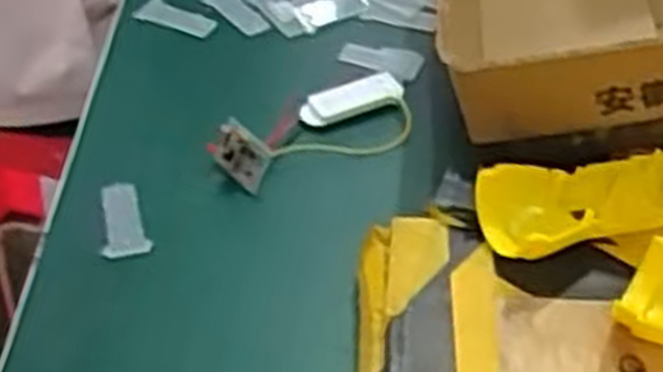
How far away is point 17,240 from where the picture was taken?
82.2cm

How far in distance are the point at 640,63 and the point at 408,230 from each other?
13.5 cm

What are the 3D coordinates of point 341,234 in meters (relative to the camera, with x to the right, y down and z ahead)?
(0.005, 0.024, 0.571)

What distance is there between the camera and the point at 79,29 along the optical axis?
939 mm

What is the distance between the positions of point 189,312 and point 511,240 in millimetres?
155

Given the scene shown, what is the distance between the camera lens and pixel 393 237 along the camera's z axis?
1.771 ft

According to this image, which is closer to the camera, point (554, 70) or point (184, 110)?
point (554, 70)

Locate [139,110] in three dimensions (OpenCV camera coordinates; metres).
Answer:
(-0.106, -0.042, 0.630)

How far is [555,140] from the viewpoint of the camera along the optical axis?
56.0 centimetres

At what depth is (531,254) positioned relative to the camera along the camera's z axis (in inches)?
20.25

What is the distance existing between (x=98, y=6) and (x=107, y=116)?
12.87 inches

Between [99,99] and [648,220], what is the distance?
31.0 centimetres

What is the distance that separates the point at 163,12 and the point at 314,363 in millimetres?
285

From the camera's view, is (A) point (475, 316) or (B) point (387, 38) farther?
(B) point (387, 38)

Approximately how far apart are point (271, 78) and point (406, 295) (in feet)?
0.630

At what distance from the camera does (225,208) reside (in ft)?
1.913

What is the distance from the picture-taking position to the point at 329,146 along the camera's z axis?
608mm

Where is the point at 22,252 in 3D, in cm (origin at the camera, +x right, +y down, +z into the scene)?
(-22.2, 4.8, 83.0)

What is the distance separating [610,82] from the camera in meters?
0.523

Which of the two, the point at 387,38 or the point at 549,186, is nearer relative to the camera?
the point at 549,186

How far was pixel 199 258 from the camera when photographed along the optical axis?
56.0cm
